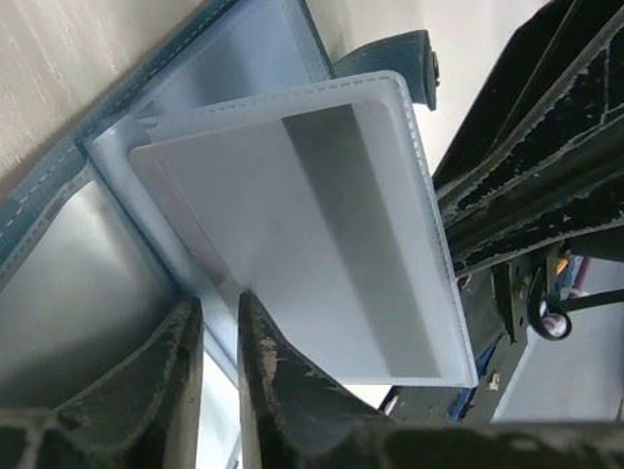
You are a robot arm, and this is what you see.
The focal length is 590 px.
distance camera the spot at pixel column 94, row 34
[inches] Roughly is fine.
5 inches.
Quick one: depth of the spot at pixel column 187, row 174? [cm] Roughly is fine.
12 centimeters.
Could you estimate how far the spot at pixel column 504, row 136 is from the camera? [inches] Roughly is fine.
5 inches.
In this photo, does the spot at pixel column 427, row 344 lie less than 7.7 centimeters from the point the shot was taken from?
No.
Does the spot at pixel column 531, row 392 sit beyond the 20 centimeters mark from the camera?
Yes.
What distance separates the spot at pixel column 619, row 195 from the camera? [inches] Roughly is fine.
5 inches.
